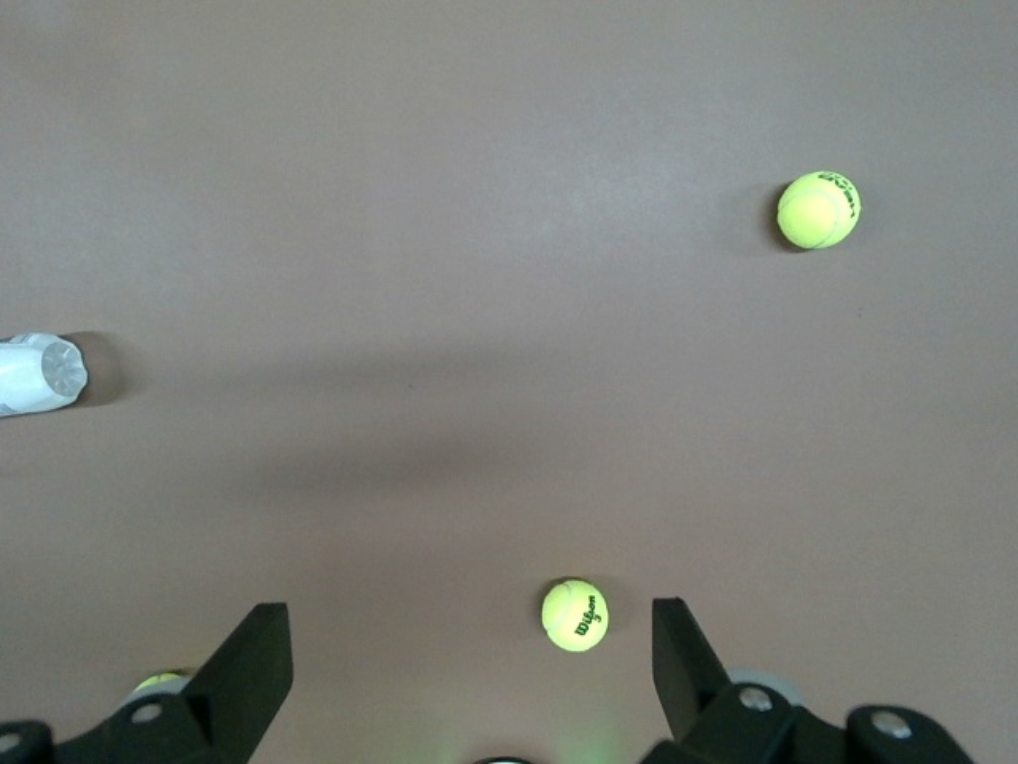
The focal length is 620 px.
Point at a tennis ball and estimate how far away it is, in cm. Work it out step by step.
Pixel: (575, 615)
Opposite edges: (575, 578), (575, 651)
Apparent span = 651 − 578 = 73 px
True span ≈ 7.0 cm
Distance from the camera = focal length × true span / apparent span = 620 × 7.0 / 73 = 59.5 cm
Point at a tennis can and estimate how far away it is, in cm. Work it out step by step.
Pixel: (38, 374)
Opposite edges: (43, 333), (43, 411)
Apparent span = 411 − 333 = 78 px
True span ≈ 7.3 cm
Distance from the camera = focal length × true span / apparent span = 620 × 7.3 / 78 = 58.0 cm
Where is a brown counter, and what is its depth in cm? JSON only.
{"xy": [477, 239], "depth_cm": 59.4}
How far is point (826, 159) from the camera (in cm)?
57.2
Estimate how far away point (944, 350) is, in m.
0.61
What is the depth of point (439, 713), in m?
0.70
